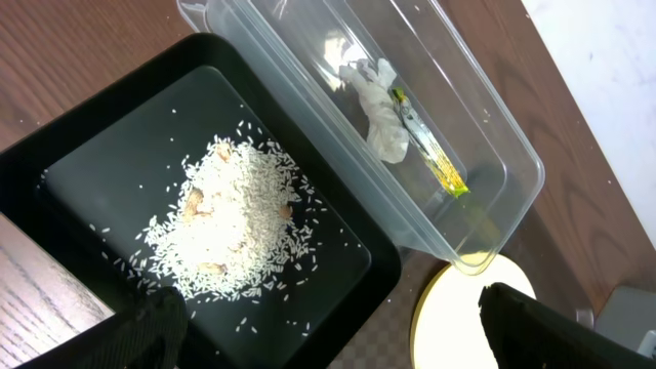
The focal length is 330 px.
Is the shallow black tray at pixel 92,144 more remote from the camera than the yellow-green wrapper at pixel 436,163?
No
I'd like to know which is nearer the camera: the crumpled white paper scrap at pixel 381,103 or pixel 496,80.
crumpled white paper scrap at pixel 381,103
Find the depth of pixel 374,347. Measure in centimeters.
33.6
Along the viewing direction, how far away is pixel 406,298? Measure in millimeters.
355
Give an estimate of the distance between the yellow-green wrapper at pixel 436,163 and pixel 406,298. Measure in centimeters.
14.7
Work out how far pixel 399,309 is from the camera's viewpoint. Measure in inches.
13.8
